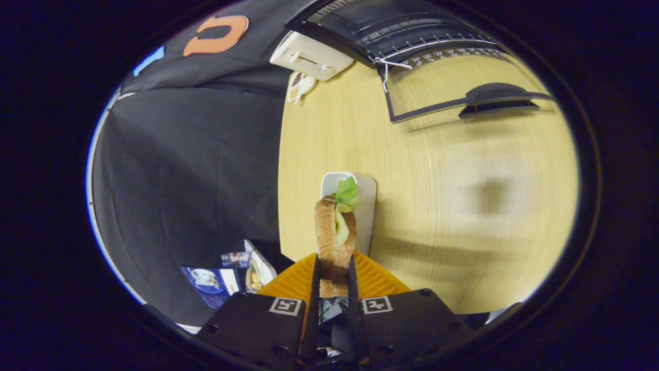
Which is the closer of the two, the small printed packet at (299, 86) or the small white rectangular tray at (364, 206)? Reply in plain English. The small white rectangular tray.
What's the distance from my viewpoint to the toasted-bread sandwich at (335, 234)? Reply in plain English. Around 128 mm.
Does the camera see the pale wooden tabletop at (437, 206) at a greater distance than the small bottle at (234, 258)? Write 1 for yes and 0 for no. 0
